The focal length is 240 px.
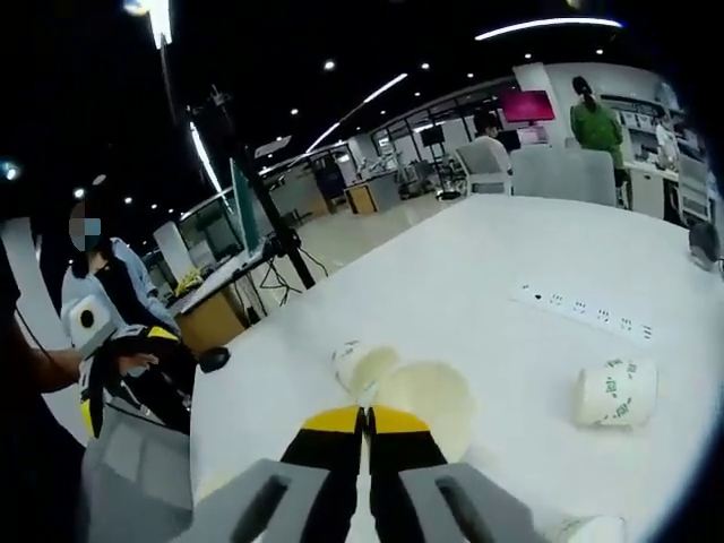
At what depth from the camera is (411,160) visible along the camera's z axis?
545.2cm

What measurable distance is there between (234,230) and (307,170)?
2.637 m

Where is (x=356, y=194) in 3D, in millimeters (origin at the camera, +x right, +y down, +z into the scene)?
(-141, -2236, 5124)

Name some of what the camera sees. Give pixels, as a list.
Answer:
- held cup (429,397)
- power strip (583,309)

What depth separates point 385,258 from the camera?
0.643 meters

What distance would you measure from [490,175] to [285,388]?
2090 millimetres

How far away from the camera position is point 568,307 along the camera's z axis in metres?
0.252

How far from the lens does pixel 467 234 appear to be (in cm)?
58.6

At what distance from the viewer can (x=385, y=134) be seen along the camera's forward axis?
17.888 ft

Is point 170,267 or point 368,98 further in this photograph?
point 170,267

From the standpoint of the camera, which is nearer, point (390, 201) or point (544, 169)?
point (544, 169)

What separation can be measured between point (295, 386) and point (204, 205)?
7.233 metres

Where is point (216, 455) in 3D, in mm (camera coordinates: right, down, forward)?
(-222, 248, 247)

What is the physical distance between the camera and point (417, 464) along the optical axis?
0.061m

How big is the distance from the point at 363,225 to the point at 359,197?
1077 millimetres

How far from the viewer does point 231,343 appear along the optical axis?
0.548 metres

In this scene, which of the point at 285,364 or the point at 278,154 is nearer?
the point at 285,364

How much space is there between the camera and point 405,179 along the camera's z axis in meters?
5.269
